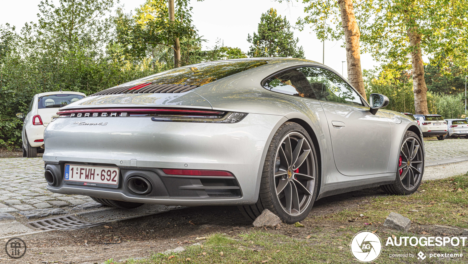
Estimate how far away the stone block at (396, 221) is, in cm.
274.8
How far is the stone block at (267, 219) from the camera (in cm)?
284.2
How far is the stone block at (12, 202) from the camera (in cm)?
415.6
